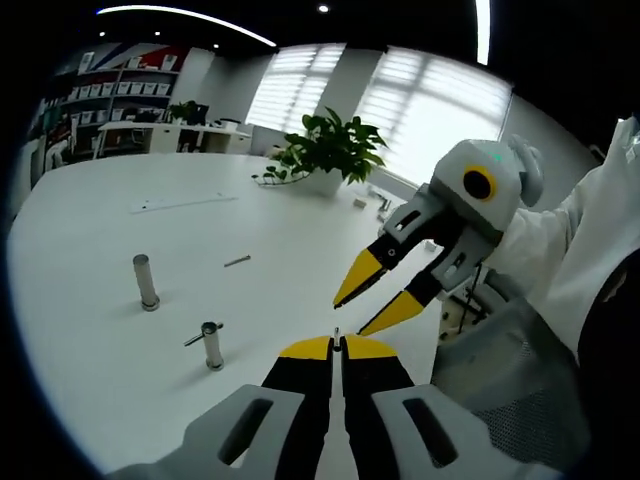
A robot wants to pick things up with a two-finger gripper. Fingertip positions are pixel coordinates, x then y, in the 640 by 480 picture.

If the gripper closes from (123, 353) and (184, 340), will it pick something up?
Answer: No

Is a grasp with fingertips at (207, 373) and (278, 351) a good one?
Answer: No

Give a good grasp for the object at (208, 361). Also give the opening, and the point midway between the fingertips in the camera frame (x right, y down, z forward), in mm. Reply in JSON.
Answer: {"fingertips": [[199, 324], [217, 374]], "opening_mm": 54, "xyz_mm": [-108, 89, 142]}

